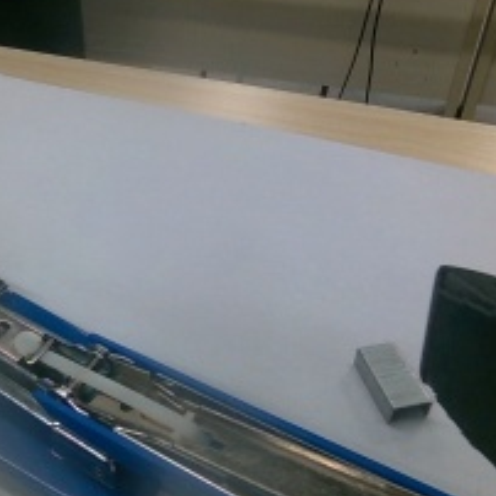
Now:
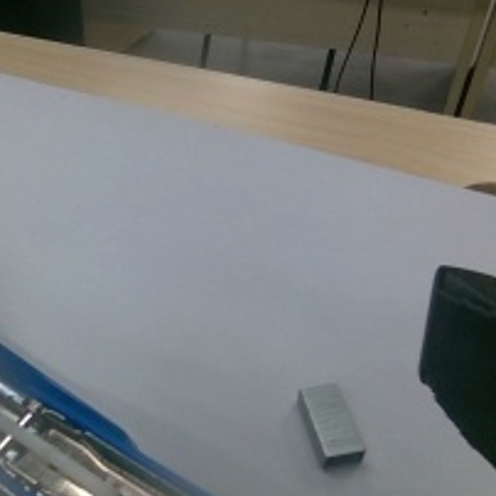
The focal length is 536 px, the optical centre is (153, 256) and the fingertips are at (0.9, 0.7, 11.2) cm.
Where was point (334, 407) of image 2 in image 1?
[394, 364]
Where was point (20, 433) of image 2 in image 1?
[89, 376]
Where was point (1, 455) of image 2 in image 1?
[71, 396]
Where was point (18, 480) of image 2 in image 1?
[92, 417]
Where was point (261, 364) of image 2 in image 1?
[313, 328]
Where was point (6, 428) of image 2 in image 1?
[72, 373]
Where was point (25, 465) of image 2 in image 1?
[97, 405]
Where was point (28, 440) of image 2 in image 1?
[97, 383]
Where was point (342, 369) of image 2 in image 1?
[395, 330]
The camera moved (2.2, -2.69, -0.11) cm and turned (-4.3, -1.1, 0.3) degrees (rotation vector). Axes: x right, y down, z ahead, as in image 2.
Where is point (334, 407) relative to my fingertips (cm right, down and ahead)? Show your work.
In image 1: (394, 364)
Lens distortion: small
Without the rotation = (394, 364) rotated by (4.3, 1.1, -0.3) degrees = (404, 322)
Parallax in y = 322 − 407 = -85 px
Pixels from centre = 322 − 256 = 66 px
Depth = (focal length × move down − pixels from centre × move ahead) ÷ parallax = (536 × (-2.69) − 66 × (-0.11)) ÷ (-85) = (-1441.84 − (-7.26)) ÷ (-85) = -1434.58 ÷ (-85) = 16.9 cm
Right of the camera = (x − centre x) × depth ÷ focal length = (334 − 153) × 16.9 ÷ 536 = 5.7 cm
Down from the camera = (y − centre y) × depth ÷ focal length = (407 − 256) × 16.9 ÷ 536 = 4.8 cm
From the fingertips = (right, down, depth) − fingertips = (5.7, 4.8, 16.9) − (0.9, 0.7, 11.2) = (4.8, 4.1, 5.7) cm
Would closing now pinch that exact spot? no
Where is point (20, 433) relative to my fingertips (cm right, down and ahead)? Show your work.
In image 1: (89, 376)
Lens distortion: small
Without the rotation = (89, 376) rotated by (4.3, 1.1, -0.3) degrees = (101, 334)
Parallax in y = 334 − 433 = -99 px
Pixels from centre = 334 − 256 = 78 px
Depth = (focal length × move down − pixels from centre × move ahead) ÷ parallax = (536 × (-2.69) − 78 × (-0.11)) ÷ (-99) = (-1441.84 − (-8.58)) ÷ (-99) = -1433.26 ÷ (-99) = 14.5 cm
Right of the camera = (x − centre x) × depth ÷ focal length = (20 − 153) × 14.5 ÷ 536 = -3.6 cm
Down from the camera = (y − centre y) × depth ÷ focal length = (433 − 256) × 14.5 ÷ 536 = 4.8 cm
From the fingertips = (right, down, depth) − fingertips = (-3.6, 4.8, 14.5) − (0.9, 0.7, 11.2) = (-4.5, 4.1, 3.3) cm
Would closing now pinch that exact spot? no
